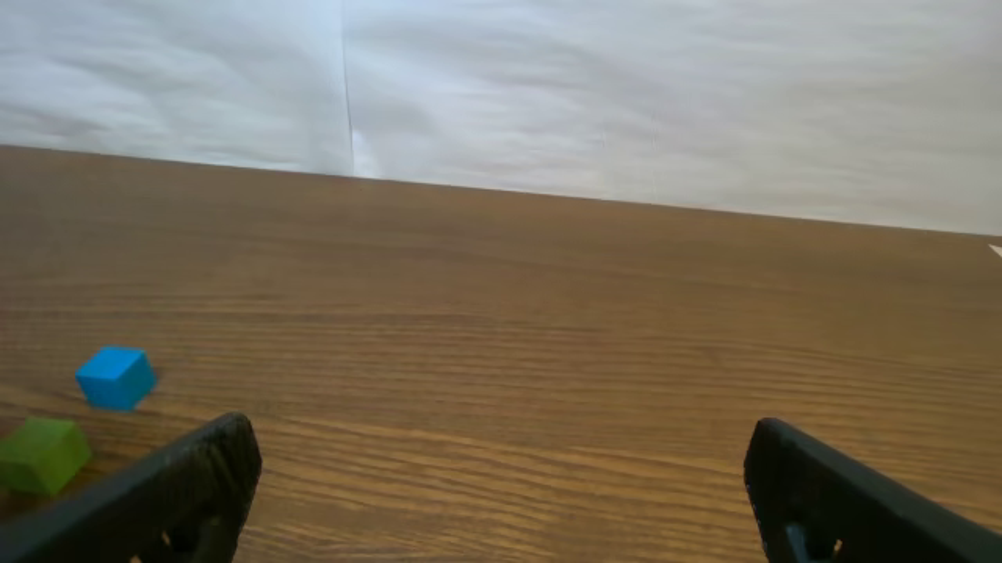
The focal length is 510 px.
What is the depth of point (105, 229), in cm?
49.4
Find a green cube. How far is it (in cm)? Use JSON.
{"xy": [43, 454], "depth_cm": 25.4}
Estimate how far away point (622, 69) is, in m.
0.543
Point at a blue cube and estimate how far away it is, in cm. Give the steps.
Location: (115, 376)
Endpoints: (115, 347), (115, 410)
Size in the image = 410 - 347 = 63 px
True size ≈ 3.8 cm
Distance = focal length × true size / size in the image = 510 × 3.8 / 63 = 30.8 cm
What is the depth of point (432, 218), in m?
0.559
